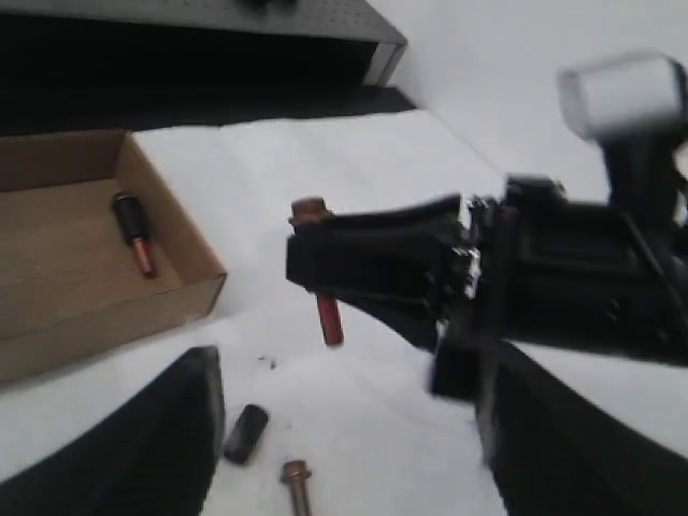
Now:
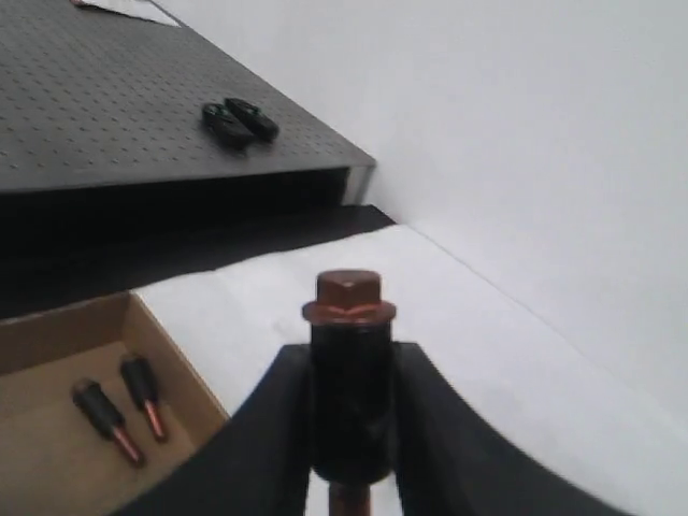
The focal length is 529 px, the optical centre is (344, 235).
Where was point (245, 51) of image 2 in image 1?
out of view
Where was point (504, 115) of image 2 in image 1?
out of view
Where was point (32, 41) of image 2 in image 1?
out of view
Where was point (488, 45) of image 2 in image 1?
out of view
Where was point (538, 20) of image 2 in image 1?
out of view
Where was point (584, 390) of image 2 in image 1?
hidden
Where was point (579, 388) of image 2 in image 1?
hidden
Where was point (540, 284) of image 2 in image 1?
hidden
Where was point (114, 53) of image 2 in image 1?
out of view
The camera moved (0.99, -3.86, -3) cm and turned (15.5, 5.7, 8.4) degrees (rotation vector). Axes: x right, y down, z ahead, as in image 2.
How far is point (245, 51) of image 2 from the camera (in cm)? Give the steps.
Same point in image 1: out of view, so can't triangulate
Depth ≈ 102.4 cm
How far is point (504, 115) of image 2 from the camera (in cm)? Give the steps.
Same point in image 1: out of view, so can't triangulate
Depth ≈ 66.7 cm
